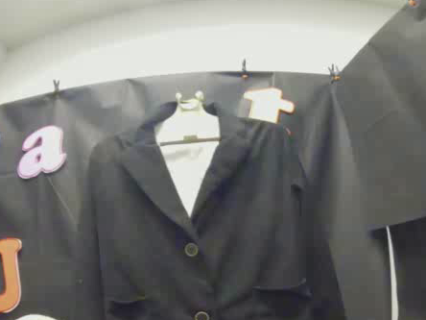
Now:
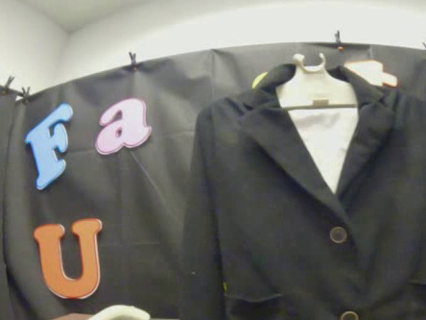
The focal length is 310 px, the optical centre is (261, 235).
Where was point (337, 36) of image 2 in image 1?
[243, 64]
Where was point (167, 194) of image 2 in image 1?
[76, 216]
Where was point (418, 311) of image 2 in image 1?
[266, 313]
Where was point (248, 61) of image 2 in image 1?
[157, 90]
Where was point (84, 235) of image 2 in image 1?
[6, 254]
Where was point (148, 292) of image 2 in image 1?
[61, 305]
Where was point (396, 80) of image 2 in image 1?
[293, 106]
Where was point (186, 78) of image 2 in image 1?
[100, 107]
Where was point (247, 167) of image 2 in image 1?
[122, 195]
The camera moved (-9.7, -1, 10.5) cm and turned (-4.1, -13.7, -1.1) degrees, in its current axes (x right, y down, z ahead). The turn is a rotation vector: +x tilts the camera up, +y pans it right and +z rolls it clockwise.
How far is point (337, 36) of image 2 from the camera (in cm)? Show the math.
Match in image 1: (243, 64)
Lens distortion: too large to triangulate
Estimated depth ≈ 90.2 cm
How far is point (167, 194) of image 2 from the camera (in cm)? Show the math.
Match in image 1: (76, 216)
Lens distortion: too large to triangulate
Estimated depth ≈ 89.2 cm
